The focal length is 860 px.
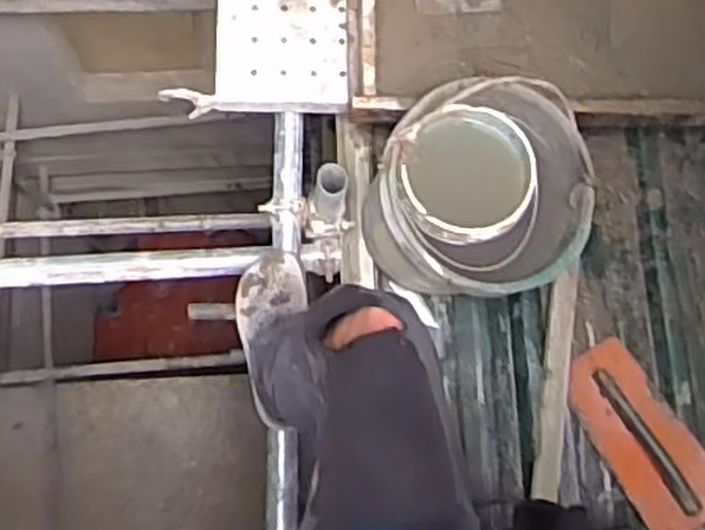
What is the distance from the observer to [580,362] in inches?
61.73

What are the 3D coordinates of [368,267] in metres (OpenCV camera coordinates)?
(0.027, 0.002, 1.535)

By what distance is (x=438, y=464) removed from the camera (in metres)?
0.827

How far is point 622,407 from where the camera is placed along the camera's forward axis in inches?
60.93

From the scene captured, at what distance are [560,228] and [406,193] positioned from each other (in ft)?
0.800

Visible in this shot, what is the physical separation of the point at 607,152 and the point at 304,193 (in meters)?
0.607

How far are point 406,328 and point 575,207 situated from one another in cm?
48.8

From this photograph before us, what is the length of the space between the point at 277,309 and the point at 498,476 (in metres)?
0.484

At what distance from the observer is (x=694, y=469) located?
153.7cm

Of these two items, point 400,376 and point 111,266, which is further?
point 111,266

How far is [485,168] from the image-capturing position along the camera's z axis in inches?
53.20

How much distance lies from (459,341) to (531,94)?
1.627ft

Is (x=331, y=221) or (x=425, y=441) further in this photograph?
(x=331, y=221)

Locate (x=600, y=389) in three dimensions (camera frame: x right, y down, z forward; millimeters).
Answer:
(432, 213, 1558)

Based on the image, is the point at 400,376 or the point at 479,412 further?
the point at 479,412

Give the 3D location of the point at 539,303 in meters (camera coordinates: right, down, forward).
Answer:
(0.334, 0.065, 1.571)

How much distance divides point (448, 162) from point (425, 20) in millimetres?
274

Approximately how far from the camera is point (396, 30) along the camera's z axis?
1474mm

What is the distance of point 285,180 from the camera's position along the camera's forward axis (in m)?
1.496

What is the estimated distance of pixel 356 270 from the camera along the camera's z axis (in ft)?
5.068

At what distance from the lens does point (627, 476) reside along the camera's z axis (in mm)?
1544
